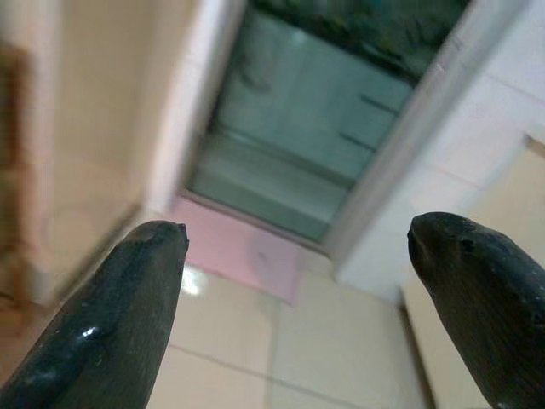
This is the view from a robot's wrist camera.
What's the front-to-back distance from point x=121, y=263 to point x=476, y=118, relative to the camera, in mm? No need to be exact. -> 786 millimetres
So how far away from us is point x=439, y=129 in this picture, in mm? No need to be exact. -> 876 millimetres
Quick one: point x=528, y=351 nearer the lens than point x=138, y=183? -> yes
